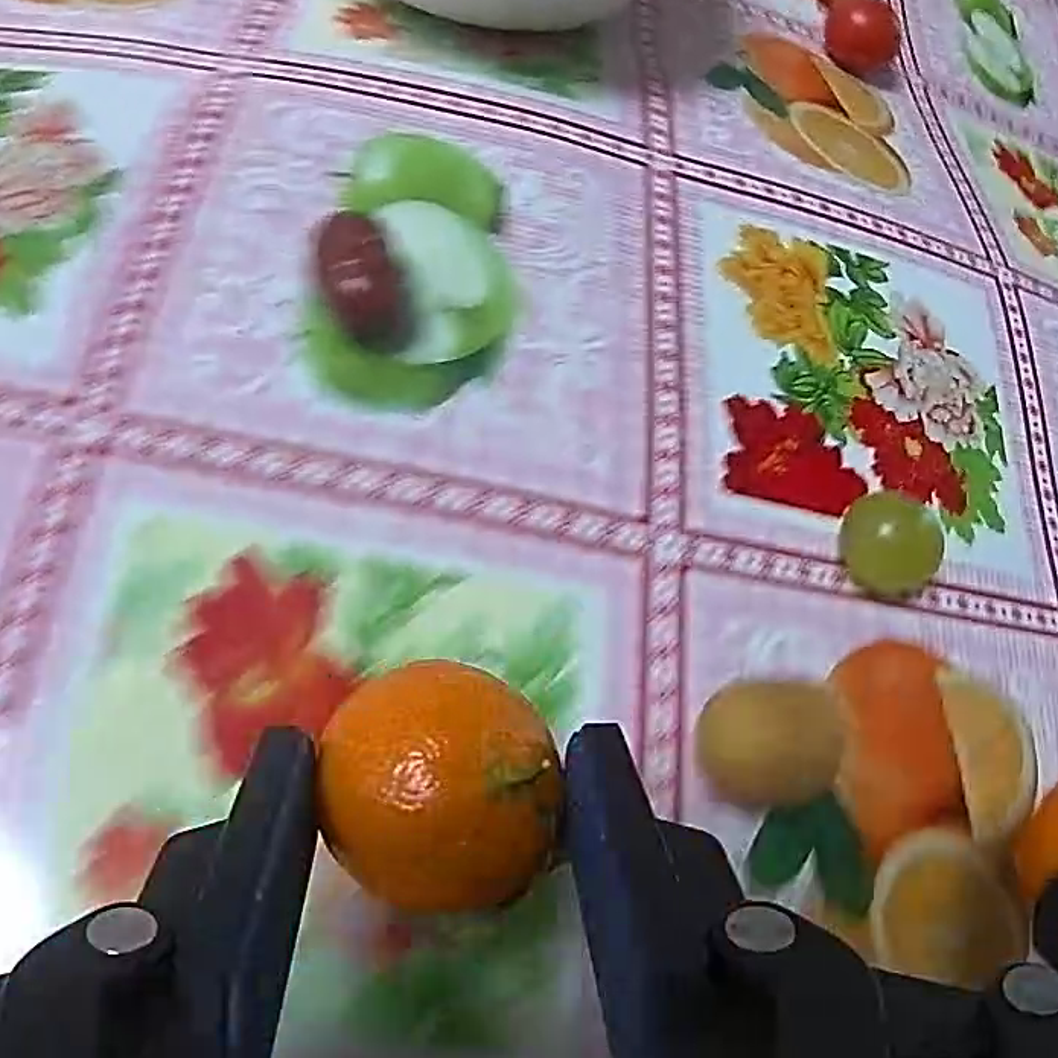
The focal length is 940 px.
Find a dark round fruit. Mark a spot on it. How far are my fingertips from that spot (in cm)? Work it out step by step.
Where the fingertips would meet: pixel (436, 755), depth ≈ 13.1 cm
Dark round fruit: pixel (361, 283), depth ≈ 19.5 cm
Forward = object depth - fingertip depth = 19.5 - 13.1 = 6.4 cm
Right of the fingertips ≈ -1.6 cm
Down from the fingertips ≈ -8.3 cm
Straight-line distance = √(forward² + right² + down²) = √(6.4² + (-1.6)² + (-8.3)²) = 10.6 cm
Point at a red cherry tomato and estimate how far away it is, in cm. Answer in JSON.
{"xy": [860, 29], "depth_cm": 29.6}
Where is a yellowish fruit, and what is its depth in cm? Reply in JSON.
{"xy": [768, 737], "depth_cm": 15.6}
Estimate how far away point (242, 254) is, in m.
0.21
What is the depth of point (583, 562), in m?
0.19
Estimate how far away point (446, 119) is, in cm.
24.4
